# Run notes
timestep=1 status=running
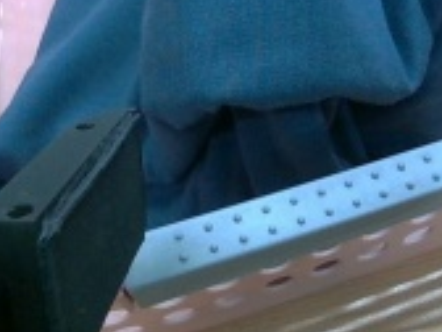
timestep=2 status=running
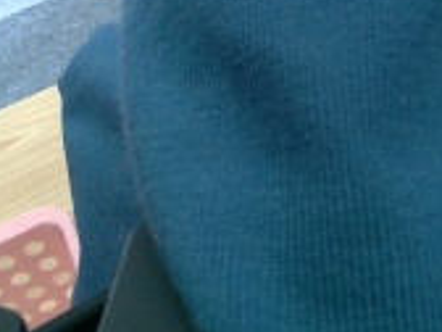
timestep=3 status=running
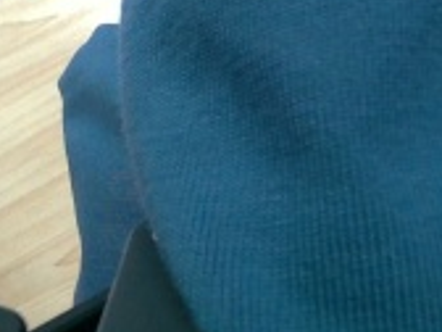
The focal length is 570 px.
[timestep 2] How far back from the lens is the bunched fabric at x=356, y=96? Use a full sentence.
From where the picture was taken, the bunched fabric at x=356, y=96 is about 6.1 cm away.
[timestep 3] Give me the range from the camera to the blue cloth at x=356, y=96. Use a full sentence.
From where the picture was taken, the blue cloth at x=356, y=96 is about 6.1 cm away.
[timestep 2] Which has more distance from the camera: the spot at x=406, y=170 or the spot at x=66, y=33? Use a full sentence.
Of the two, the spot at x=66, y=33 and the spot at x=406, y=170, the farther is the spot at x=66, y=33.
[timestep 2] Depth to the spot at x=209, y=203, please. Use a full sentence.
The image puts the spot at x=209, y=203 at a depth of 6.7 cm.
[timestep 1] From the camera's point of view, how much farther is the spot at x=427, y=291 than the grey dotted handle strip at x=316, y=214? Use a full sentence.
Relative to the camera, the spot at x=427, y=291 is deeper than the grey dotted handle strip at x=316, y=214 by 7.2 cm.
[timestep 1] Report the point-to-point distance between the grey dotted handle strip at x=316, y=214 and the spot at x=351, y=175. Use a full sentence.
distance from the grey dotted handle strip at x=316, y=214 to the spot at x=351, y=175 is roughly 1.1 cm
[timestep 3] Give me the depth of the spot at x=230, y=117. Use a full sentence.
The distance between the camera and the spot at x=230, y=117 comes out to 6.7 cm.
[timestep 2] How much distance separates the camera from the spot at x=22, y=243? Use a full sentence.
Along the camera's viewing axis, the spot at x=22, y=243 is 29.3 cm out.
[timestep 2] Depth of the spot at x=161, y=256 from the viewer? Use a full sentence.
The estimated depth of the spot at x=161, y=256 from the camera is 7.3 cm.
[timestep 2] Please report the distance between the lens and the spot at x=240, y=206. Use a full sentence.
The depth of the spot at x=240, y=206 is 6.6 cm.
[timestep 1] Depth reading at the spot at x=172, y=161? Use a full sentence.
From where the picture was taken, the spot at x=172, y=161 is about 17.7 cm away.
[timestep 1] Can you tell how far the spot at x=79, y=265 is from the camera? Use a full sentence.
Along the camera's viewing axis, the spot at x=79, y=265 is 7.6 cm out.
